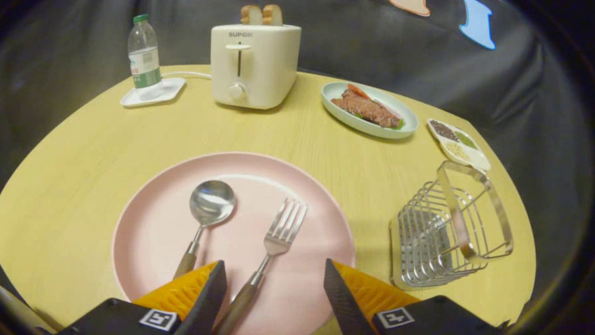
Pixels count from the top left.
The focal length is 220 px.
[request] At which pixel can you see a small divided dish, and how far away, in inches?
[reply] 457,144, 14.2 inches
[request] At which pixel can you see a spoon, and how far away, in inches?
[reply] 205,211, 7.4 inches
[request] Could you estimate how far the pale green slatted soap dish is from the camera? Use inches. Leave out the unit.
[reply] No pale green slatted soap dish visible.
[request] Does the spot at pixel 224,113 or the pink plate seen at 314,212 sit farther from the camera?
[reply] spot at pixel 224,113
